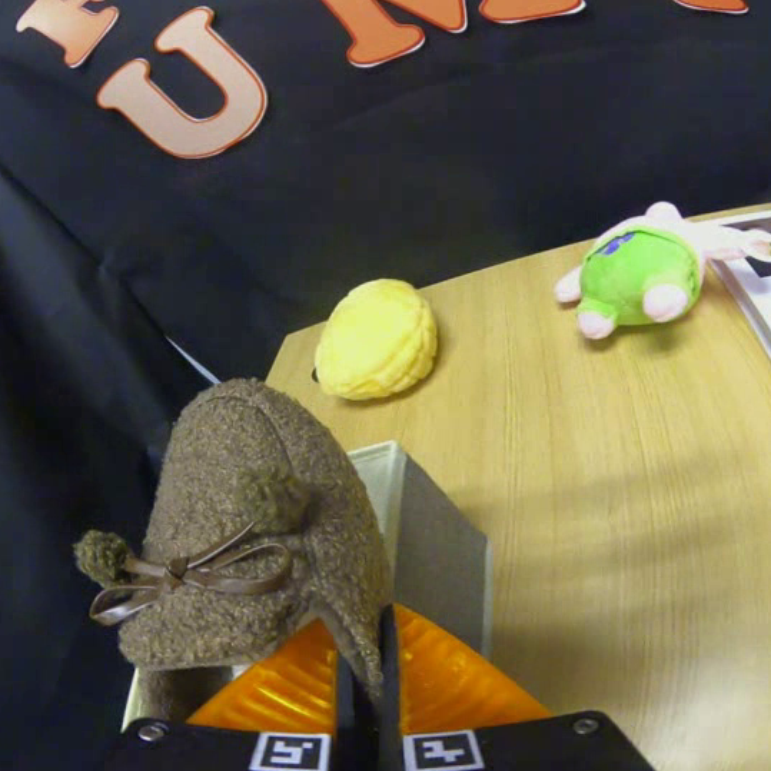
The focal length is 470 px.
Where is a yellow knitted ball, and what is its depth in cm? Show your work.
Pixel: (378, 342)
Edges: (314, 354), (434, 325)
Size in the image = sqrt((434 - 314)^2 + (354 - 325)^2) = 123 px
Actual size ≈ 14.8 cm
Distance from the camera = focal length * actual size / size in the image = 470 * 14.8 / 123 = 56.6 cm
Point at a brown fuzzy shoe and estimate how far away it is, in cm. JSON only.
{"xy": [263, 557], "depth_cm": 12.3}
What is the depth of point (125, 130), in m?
0.609
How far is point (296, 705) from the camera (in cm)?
8.3
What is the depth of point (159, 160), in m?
0.664
